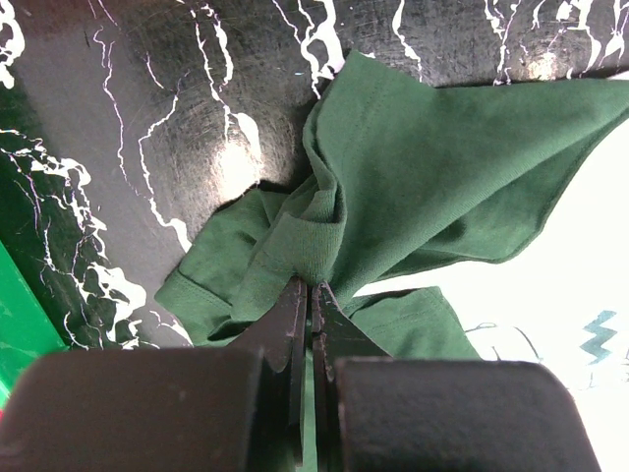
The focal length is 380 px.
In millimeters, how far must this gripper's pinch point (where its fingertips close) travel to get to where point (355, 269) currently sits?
35

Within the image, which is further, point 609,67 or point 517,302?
point 517,302

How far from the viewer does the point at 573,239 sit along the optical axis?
0.752 feet

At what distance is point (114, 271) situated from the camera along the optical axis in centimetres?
23.7

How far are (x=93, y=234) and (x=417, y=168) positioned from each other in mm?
189

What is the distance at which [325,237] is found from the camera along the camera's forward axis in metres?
0.14

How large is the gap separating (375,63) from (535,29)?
0.08 m

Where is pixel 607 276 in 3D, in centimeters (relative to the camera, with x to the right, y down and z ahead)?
(18.9, 2.4, 24.5)

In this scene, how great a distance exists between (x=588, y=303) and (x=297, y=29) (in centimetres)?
25.0

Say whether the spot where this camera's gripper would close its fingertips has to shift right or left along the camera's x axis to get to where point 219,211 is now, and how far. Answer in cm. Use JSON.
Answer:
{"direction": "left", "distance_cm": 5.4}

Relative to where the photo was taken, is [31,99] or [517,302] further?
[517,302]

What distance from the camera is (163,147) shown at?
0.21 metres

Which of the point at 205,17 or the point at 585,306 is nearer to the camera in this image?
the point at 205,17

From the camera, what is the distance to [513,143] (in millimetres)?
178

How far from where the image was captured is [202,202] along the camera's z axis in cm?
22.1

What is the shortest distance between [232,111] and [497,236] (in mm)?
155

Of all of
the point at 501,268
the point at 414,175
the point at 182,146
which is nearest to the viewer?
the point at 414,175

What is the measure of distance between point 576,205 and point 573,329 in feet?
0.33

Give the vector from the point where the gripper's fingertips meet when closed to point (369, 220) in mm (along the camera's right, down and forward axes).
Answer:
(27, -28, 33)

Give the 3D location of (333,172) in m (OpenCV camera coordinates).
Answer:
(0.008, -0.032, 0.182)

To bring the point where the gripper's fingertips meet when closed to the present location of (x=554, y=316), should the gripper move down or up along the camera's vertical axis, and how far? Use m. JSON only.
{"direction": "down", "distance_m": 0.033}

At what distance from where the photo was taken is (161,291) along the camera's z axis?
0.24 meters

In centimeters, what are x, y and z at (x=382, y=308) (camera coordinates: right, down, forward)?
(4.1, 4.2, 23.3)

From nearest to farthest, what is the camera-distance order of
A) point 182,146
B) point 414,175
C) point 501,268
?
point 414,175 → point 182,146 → point 501,268

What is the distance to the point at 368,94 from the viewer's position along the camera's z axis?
188mm

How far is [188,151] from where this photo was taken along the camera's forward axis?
0.688 ft

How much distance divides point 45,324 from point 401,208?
230mm
